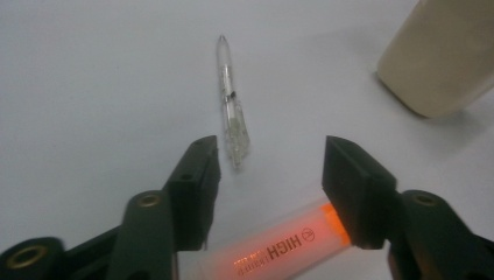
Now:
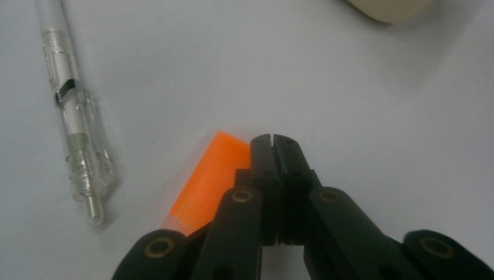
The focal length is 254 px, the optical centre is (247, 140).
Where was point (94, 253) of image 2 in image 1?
[229, 186]
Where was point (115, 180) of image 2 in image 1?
[246, 151]
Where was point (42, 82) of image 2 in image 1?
[212, 90]
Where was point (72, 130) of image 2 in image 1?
[231, 116]
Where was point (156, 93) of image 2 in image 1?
[275, 114]
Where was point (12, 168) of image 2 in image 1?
[190, 127]
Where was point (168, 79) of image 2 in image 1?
[282, 109]
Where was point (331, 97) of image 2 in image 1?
[382, 147]
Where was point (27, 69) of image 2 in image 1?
[205, 81]
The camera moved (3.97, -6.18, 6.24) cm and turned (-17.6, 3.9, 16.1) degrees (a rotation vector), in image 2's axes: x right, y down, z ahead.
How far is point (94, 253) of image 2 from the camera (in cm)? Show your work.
Same point in image 1: (229, 186)
Lens distortion: small
With the camera's turn undone = (229, 186) rotated by (17.6, -3.9, -16.1) degrees = (214, 114)
Parallax in y = 114 - 253 = -139 px
Pixels from centre = 114 - 140 = -26 px
Depth = (focal length · move down - pixels from centre · move ahead) / parallax = (254 · (-6.18) - (-26) · 6.24) / (-139) = (-1569.72 - (-162.24)) / (-139) = -1407.48 / (-139) = 10.1 cm
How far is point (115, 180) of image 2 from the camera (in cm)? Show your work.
Same point in image 1: (246, 151)
Lens distortion: small
With the camera's turn undone = (246, 151) rotated by (17.6, -3.9, -16.1) degrees = (220, 75)
Parallax in x = 220 - 115 = 105 px
Pixels from centre = 220 - 247 = -27 px
Depth = (focal length · move right - pixels from centre · move ahead) / parallax = (254 · 3.97 - (-27) · 6.24) / 105 = (1008.38 - (-168.48)) / 105 = 1176.86 / 105 = 11.2 cm
